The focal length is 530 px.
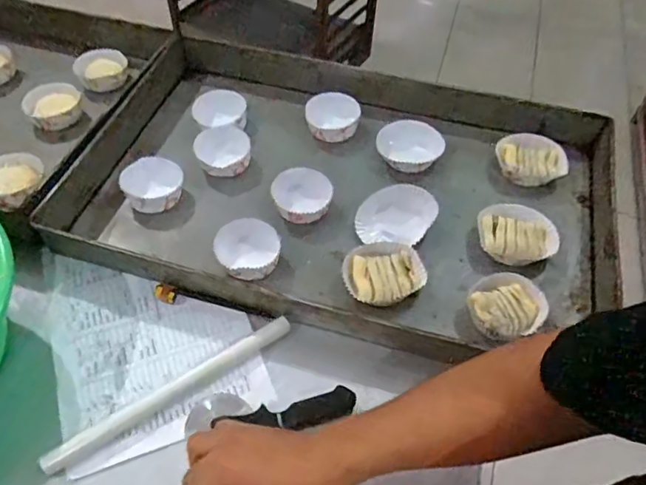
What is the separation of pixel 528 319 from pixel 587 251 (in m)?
0.15

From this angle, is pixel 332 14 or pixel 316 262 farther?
pixel 332 14

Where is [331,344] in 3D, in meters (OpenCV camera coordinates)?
(0.009, 0.113, 0.590)

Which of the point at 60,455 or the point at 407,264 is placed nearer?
the point at 60,455

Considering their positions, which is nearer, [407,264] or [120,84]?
[407,264]

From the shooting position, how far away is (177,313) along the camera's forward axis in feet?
1.99

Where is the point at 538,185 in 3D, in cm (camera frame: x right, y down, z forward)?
(29.5, -7.8, 73.3)

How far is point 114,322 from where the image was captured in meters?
0.60

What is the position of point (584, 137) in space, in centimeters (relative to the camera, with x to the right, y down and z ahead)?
(36.2, -14.6, 74.2)

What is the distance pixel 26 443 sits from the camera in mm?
522

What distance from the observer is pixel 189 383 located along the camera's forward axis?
55.9 cm

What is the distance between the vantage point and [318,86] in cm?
81.3

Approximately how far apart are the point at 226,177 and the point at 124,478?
0.39m

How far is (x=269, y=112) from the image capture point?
0.80 metres

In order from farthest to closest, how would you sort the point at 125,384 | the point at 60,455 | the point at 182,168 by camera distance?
the point at 182,168
the point at 125,384
the point at 60,455

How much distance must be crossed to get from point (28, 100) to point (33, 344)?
367 millimetres

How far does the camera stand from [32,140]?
0.76 m

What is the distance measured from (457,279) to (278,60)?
1.399ft

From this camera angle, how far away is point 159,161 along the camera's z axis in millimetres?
707

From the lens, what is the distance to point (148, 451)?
0.52 m

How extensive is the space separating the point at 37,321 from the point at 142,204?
0.18 metres

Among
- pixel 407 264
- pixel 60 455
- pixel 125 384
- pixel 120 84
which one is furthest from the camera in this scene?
pixel 120 84

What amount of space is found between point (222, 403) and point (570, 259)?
45.3 cm
